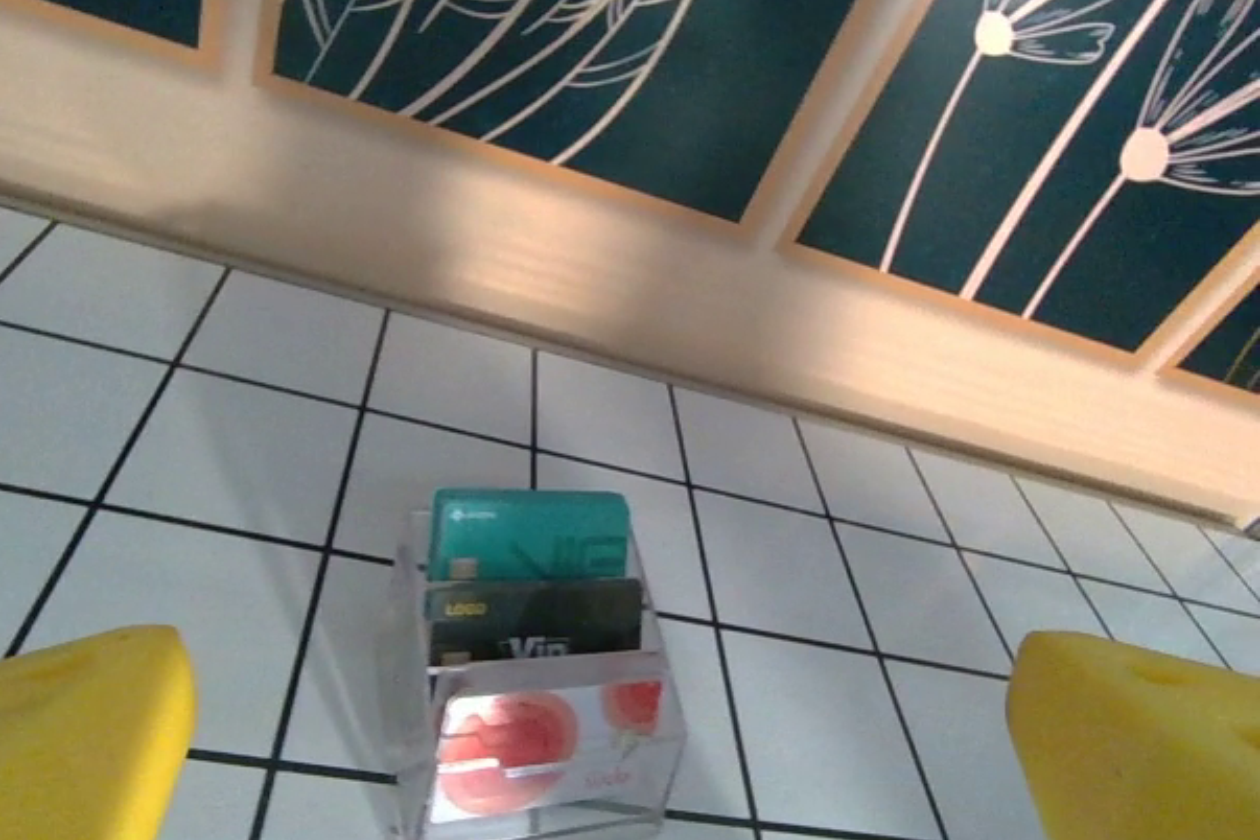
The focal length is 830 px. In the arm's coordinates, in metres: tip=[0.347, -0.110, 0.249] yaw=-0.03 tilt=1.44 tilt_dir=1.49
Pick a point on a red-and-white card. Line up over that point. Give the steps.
Red-and-white card: pixel (540, 759)
Going straight down, the gripper lands: below the picture
Error right in the picture ≈ 0.055 m
Error up in the picture ≈ 0.109 m
Picture right, in the arm's axes = (cos(yaw), sin(yaw)) = (cos(-0.03), sin(-0.03)) = (1.000, -0.030)
Picture up, in the arm's axes = (-sin(yaw), cos(yaw)) = (0.030, 1.000)
Move = error right · picture right + error up · picture up = 0.055 · (1.000, -0.030) + 0.109 · (0.030, 1.000) = (0.058, 0.107) m
Goal = tip + move = (0.347, -0.110) + (0.058, 0.107) = (0.405, -0.003) m
Distance to move = √(0.058² + 0.107²) = 0.122 m
Lined up to begin with (within 0.02 m)? 0.122 ≥ 0.02, so no
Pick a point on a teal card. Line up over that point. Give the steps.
Teal card: pixel (529, 538)
Going straight down, the gripper lands: below the picture
Error right in the picture ≈ 0.036 m
Error up in the picture ≈ 0.183 m
Picture right, in the arm's axes = (cos(yaw), sin(yaw)) = (cos(-0.03), sin(-0.03)) = (1.000, -0.030)
Picture up, in the arm's axes = (-sin(yaw), cos(yaw)) = (0.030, 1.000)
Move = error right · picture right + error up · picture up = 0.036 · (1.000, -0.030) + 0.183 · (0.030, 1.000) = (0.041, 0.182) m
Goal = tip + move = (0.347, -0.110) + (0.041, 0.182) = (0.388, 0.072) m
Distance to move = √(0.041² + 0.182²) = 0.187 m
Lined up to begin with (within 0.02 m)? 0.187 ≥ 0.02, so no
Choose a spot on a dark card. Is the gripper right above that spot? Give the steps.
Dark card: pixel (535, 621)
Going straight down, the gripper lands: below the picture
Error right in the picture ≈ 0.044 m
Error up in the picture ≈ 0.154 m
Picture right, in the arm's axes = (cos(yaw), sin(yaw)) = (cos(-0.03), sin(-0.03)) = (1.000, -0.030)
Picture up, in the arm's axes = (-sin(yaw), cos(yaw)) = (0.030, 1.000)
Move = error right · picture right + error up · picture up = 0.044 · (1.000, -0.030) + 0.154 · (0.030, 1.000) = (0.049, 0.153) m
Goal = tip + move = (0.347, -0.110) + (0.049, 0.153) = (0.396, 0.043) m
Distance to move = √(0.049² + 0.153²) = 0.161 m
Lined up (within 0.02 m)? 0.161 ≥ 0.02, so no
